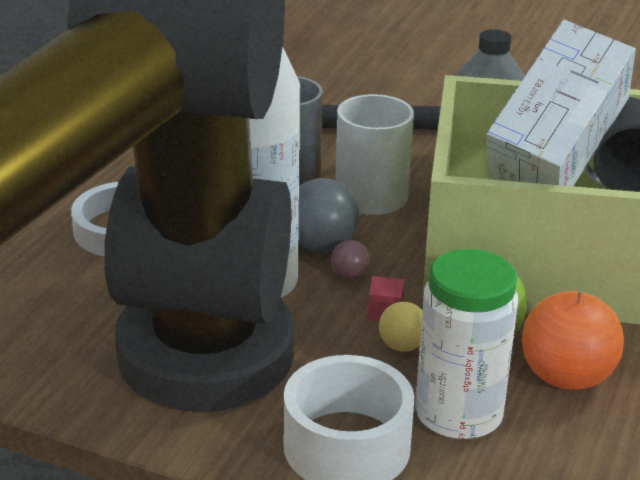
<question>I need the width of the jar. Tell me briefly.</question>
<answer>6.4 cm wide.</answer>
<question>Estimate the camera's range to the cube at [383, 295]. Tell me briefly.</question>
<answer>Approximately 102.0 cm.</answer>
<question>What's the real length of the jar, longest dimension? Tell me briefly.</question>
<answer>Maybe 14.0 cm.</answer>
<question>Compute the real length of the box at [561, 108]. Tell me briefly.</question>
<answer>I'd put the box at [561, 108] at 13.9 cm.</answer>
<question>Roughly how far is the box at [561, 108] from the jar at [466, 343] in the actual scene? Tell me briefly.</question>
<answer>Around 24.1 cm.</answer>
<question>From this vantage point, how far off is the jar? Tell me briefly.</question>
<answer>85.9 cm, roughly.</answer>
